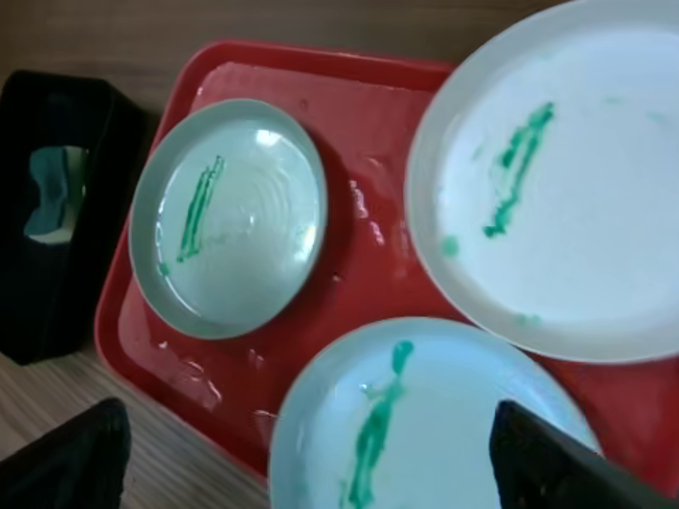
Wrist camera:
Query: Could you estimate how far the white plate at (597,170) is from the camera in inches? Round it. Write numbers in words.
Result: Ten inches.
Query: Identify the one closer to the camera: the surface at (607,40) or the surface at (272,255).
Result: The surface at (607,40).
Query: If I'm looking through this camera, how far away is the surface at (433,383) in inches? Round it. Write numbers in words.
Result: Eleven inches.
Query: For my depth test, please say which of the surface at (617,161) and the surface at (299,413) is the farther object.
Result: The surface at (299,413).
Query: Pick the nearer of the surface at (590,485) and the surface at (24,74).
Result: The surface at (590,485).
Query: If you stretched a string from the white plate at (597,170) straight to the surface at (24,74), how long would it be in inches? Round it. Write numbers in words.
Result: Twenty-one inches.
